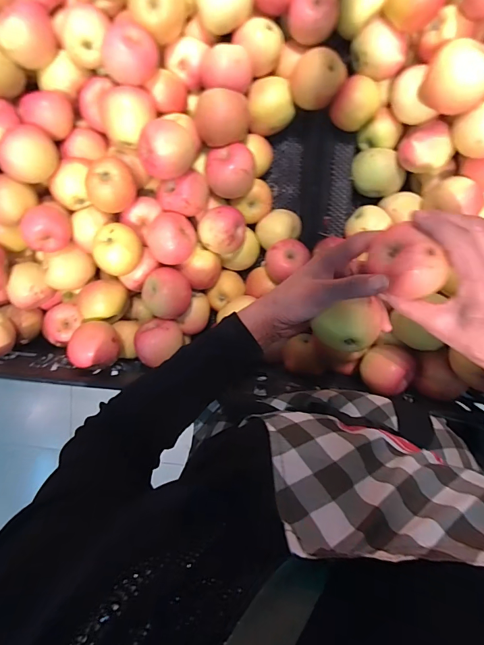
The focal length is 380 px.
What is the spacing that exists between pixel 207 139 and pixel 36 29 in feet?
0.767

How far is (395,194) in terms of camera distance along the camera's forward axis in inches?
20.39

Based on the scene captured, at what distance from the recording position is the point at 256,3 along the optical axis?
453mm

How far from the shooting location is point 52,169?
45.1 cm

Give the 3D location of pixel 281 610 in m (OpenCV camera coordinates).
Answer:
(0.017, 0.128, 0.180)

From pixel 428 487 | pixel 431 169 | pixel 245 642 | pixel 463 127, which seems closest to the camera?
pixel 245 642

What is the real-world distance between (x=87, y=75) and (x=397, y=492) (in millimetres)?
560

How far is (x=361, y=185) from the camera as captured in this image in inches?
20.11

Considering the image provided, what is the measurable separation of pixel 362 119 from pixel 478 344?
319 mm

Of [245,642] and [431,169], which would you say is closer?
[245,642]

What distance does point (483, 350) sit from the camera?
1.048ft

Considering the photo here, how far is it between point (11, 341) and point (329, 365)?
0.441 metres

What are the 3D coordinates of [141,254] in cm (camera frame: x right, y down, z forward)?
(-13.3, -9.0, 48.5)

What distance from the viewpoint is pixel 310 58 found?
1.487ft

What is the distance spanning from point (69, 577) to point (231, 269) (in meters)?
0.425

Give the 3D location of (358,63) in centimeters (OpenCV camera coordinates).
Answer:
(14.1, -31.9, 45.8)

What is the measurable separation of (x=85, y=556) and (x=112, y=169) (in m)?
0.392

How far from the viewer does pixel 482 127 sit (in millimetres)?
412

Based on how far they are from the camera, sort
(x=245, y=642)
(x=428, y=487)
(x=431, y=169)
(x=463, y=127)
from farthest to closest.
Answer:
(x=431, y=169)
(x=463, y=127)
(x=428, y=487)
(x=245, y=642)

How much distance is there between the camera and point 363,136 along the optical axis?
0.509 meters

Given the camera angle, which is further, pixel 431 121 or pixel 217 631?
pixel 431 121

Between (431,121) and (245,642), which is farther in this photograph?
(431,121)

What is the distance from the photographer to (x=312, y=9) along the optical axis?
0.444 metres
